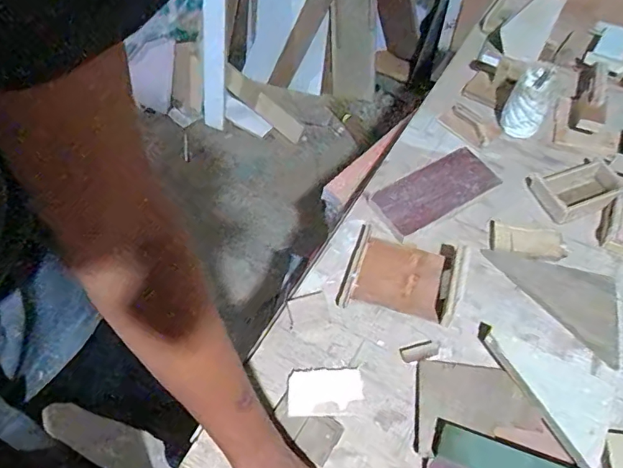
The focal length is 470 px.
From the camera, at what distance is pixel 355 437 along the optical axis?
1.819 feet

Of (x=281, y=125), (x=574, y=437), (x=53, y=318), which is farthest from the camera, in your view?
(x=281, y=125)

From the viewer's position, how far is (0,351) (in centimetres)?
38.2

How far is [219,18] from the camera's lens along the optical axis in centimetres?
182.7

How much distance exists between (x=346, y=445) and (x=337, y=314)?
0.537 ft

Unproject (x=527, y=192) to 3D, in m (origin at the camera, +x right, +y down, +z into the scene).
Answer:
(0.343, -0.066, 0.739)

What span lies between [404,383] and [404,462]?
88 millimetres

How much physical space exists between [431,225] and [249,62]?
166.9cm

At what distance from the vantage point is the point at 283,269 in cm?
150.0

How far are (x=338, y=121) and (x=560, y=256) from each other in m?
1.34

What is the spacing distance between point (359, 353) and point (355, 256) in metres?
0.14

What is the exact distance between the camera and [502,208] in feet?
2.38

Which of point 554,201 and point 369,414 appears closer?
point 369,414

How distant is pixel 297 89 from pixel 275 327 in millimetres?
1587

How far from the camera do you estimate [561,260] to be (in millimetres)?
666

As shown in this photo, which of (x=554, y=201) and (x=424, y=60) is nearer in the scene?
(x=554, y=201)

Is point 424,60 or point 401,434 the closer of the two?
point 401,434

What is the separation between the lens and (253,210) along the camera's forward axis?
5.390ft

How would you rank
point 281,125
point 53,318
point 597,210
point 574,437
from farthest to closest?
point 281,125, point 597,210, point 574,437, point 53,318

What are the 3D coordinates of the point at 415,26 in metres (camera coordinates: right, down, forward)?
(0.435, -0.863, 1.948)

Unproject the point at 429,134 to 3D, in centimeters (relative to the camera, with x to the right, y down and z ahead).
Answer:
(20.9, -17.4, 82.2)

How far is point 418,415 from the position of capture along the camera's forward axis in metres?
0.56

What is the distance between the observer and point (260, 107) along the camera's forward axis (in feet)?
6.19
